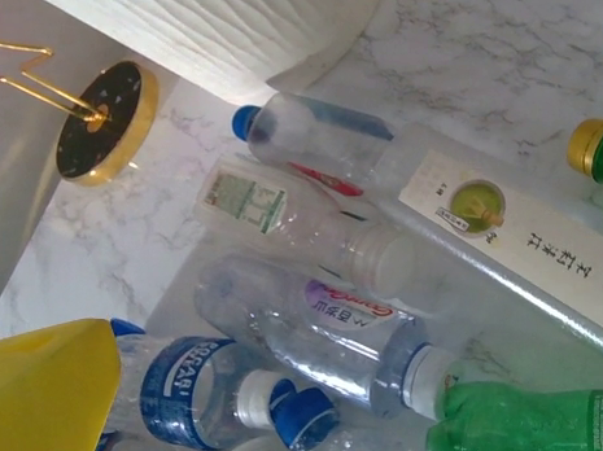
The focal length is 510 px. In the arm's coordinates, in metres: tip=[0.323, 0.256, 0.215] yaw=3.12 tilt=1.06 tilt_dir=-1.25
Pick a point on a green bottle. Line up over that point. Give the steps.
Green bottle: pixel (549, 427)
Spot straight below the gripper: (562, 405)
Offset right in the picture: about -0.006 m
Offset up in the picture: about -0.008 m
Picture right, in the arm's axes = (cos(yaw), sin(yaw)) = (cos(3.12), sin(3.12)) = (-1.000, 0.022)
Picture up, in the arm's axes = (-sin(yaw), cos(yaw)) = (-0.022, -1.000)
Move = offset right * picture right + offset up * picture up = -0.006 * (-1.000, 0.022) + (-0.008) * (-0.022, -1.000) = (0.006, 0.008) m
Goal = tip + move = (0.323, 0.256) + (0.006, 0.008) = (0.329, 0.264) m
Length of the move = sqrt(0.006^2 + 0.008^2) = 0.010 m
Lined up before the move (within 0.02 m)? 0.010 < 0.02, so yes
